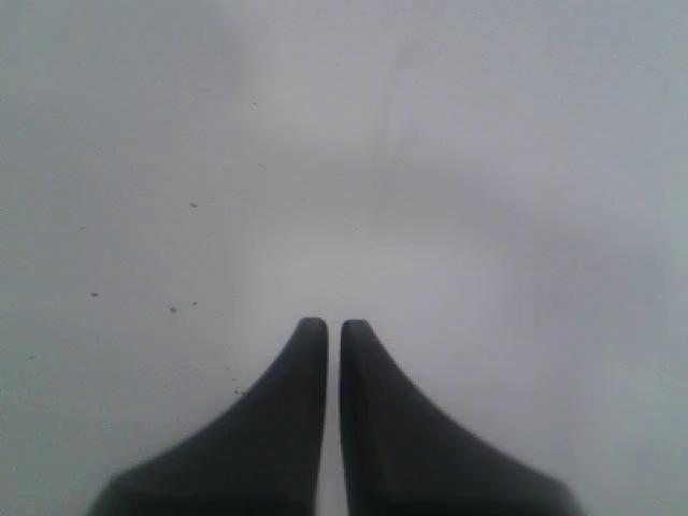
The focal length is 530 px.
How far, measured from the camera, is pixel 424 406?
80 millimetres

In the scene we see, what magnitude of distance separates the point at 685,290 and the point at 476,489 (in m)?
0.23

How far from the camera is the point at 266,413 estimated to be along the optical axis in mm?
75

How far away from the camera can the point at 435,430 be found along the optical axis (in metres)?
0.07

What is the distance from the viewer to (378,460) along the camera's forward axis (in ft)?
0.21

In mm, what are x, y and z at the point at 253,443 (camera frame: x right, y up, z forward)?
(-11, -26, 66)

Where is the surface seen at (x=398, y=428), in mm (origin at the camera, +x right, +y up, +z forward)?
(8, -26, 72)

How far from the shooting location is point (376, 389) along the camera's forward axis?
0.276 feet

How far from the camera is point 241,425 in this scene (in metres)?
0.07

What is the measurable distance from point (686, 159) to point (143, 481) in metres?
0.26

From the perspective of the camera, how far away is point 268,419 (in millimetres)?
73

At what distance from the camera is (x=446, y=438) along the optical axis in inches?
2.74

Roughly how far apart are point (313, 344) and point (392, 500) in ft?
0.17

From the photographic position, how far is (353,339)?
0.11 m

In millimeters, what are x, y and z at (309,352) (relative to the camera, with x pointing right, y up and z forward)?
(-6, -22, 98)
